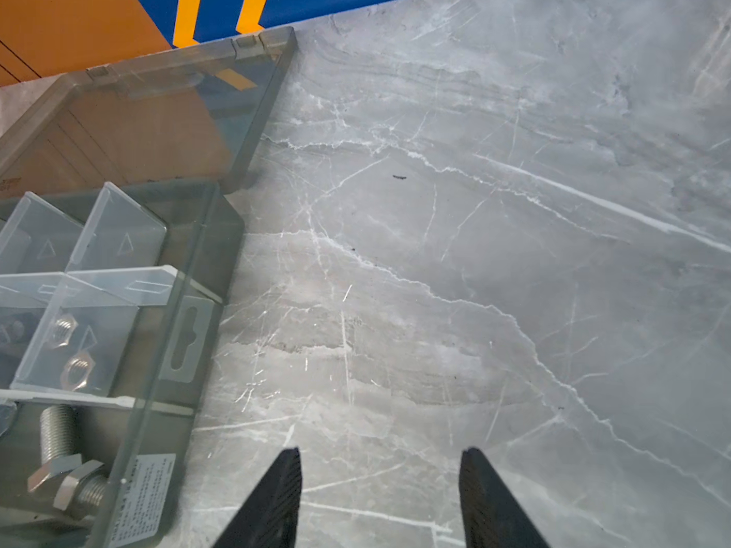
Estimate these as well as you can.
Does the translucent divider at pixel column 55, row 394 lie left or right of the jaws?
left
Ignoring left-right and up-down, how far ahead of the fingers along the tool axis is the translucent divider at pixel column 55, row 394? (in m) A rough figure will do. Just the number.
0.07
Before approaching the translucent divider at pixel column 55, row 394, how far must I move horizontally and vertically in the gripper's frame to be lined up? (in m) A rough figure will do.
0.16 to the left, then 0.04 down
